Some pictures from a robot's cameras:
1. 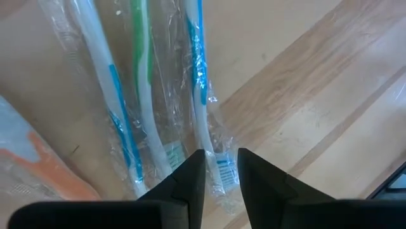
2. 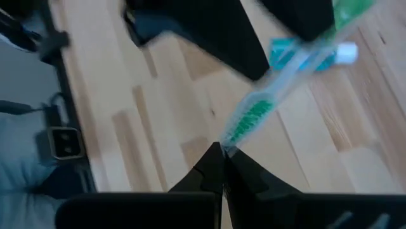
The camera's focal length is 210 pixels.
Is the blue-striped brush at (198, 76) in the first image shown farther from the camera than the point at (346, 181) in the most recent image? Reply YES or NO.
NO.
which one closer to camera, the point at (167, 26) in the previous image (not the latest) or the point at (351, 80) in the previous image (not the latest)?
The point at (167, 26) in the previous image (not the latest).
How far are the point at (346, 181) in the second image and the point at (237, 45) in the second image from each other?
9 inches.
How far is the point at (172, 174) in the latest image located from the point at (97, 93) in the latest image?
7 inches.
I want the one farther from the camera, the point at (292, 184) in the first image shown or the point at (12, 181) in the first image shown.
The point at (12, 181) in the first image shown.
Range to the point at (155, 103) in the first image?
4 inches.
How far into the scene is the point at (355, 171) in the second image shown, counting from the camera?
9 inches.
